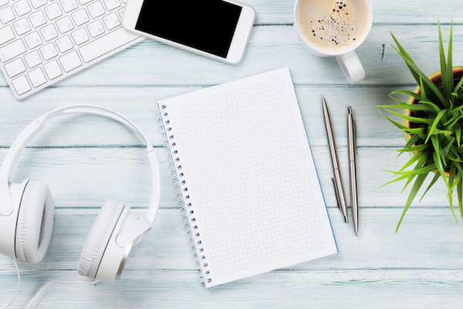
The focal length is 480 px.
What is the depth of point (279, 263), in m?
0.534
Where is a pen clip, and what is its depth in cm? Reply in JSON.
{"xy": [354, 135], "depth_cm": 53.7}
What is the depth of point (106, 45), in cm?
52.9
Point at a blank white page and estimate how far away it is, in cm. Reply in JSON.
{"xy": [246, 178], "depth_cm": 53.5}
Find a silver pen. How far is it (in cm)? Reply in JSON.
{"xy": [352, 170], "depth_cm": 53.5}
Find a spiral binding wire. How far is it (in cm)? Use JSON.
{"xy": [184, 196], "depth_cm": 53.0}
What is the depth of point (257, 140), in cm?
53.7
